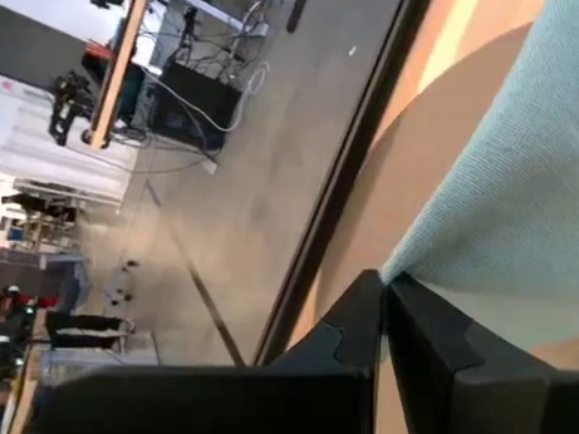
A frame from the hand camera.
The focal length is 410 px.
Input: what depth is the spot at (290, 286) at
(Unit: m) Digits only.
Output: 0.401
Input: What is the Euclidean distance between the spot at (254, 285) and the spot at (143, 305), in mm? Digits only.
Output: 1870
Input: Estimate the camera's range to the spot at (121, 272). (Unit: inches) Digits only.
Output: 175.1
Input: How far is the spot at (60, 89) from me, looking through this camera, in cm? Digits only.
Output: 305.9
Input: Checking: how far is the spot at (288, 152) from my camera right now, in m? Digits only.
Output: 2.243
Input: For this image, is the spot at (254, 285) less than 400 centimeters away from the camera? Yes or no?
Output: yes
